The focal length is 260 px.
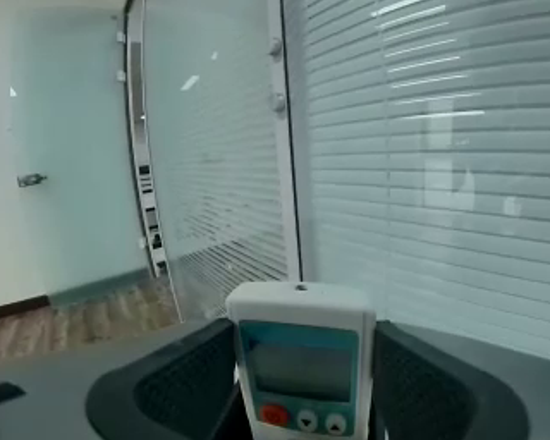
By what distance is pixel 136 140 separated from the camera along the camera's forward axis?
2026 mm

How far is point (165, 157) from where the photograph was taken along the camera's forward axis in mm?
1056

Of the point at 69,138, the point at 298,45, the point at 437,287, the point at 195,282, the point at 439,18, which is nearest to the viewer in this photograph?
the point at 439,18

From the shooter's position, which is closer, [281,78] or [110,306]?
[281,78]

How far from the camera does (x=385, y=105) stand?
284 millimetres

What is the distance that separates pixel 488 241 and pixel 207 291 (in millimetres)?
945

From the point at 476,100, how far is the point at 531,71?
6.3 cm

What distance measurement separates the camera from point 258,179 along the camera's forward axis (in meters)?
0.530

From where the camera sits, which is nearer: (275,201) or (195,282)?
(275,201)

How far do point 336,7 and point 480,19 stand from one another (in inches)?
8.06

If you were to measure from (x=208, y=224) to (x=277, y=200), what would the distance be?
380 mm

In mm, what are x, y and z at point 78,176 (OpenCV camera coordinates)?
(-1585, -313, 1838)

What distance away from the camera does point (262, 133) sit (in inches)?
19.04

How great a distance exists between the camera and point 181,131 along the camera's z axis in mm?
837

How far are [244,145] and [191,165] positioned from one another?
347 mm

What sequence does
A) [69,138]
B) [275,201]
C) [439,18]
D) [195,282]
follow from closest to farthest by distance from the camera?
[439,18] < [275,201] < [195,282] < [69,138]

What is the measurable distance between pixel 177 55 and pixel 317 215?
747 mm

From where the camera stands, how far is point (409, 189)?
29.1cm

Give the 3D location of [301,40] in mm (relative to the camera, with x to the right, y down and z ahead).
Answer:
(37, -288, 357)

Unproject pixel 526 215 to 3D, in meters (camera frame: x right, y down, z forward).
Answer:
(0.250, 0.002, 0.189)

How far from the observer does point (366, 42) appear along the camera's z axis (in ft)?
0.906

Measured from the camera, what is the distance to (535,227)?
0.184m

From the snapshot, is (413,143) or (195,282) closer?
(413,143)
